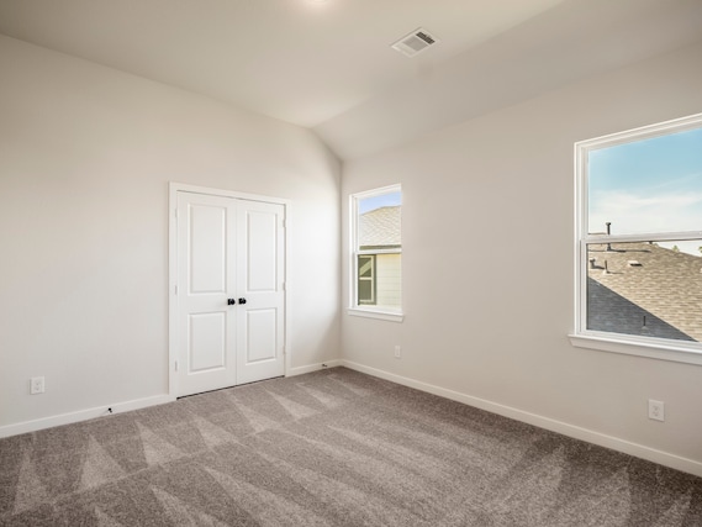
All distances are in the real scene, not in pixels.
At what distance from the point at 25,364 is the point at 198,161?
89.0 inches

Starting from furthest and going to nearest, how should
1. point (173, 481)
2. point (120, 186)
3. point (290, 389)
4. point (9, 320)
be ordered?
point (290, 389) > point (120, 186) > point (9, 320) > point (173, 481)

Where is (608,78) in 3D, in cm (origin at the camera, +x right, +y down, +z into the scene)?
(186, -134, 277)

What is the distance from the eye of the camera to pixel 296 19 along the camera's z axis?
264cm

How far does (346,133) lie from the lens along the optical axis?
14.9 ft

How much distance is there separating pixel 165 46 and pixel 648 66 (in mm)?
3518

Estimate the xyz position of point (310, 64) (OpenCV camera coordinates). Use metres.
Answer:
(-0.35, -1.70, 3.24)

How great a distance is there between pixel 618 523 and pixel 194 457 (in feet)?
8.20

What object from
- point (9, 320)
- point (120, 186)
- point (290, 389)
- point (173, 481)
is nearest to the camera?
point (173, 481)

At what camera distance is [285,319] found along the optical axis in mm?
4490

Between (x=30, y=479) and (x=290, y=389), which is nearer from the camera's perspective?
(x=30, y=479)

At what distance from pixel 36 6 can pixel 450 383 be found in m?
4.43

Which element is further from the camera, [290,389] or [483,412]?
[290,389]

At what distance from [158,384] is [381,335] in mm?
2386

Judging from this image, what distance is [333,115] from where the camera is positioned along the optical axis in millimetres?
4337

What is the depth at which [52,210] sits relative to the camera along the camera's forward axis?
3.01 m

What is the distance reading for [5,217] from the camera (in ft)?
9.25

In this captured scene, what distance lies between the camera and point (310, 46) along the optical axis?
9.71ft

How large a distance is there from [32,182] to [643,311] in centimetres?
468

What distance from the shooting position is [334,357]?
16.3 ft

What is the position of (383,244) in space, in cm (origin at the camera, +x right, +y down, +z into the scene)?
(39, -23, 464)

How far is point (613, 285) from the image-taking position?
2849mm

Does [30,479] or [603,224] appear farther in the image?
[603,224]
